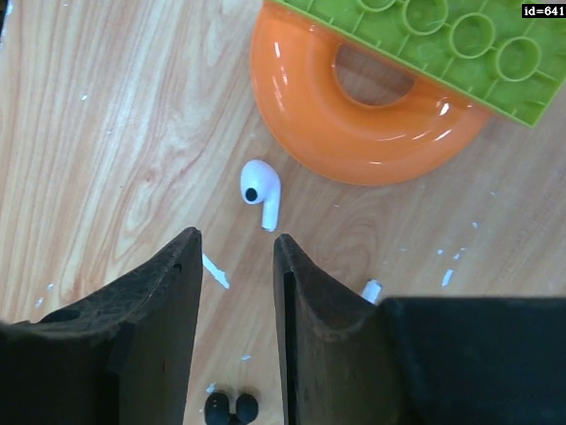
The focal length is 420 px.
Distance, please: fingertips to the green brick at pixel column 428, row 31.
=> 9.1 cm
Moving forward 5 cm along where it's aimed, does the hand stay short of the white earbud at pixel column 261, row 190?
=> no
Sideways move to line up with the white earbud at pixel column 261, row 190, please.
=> right: 0.9 cm
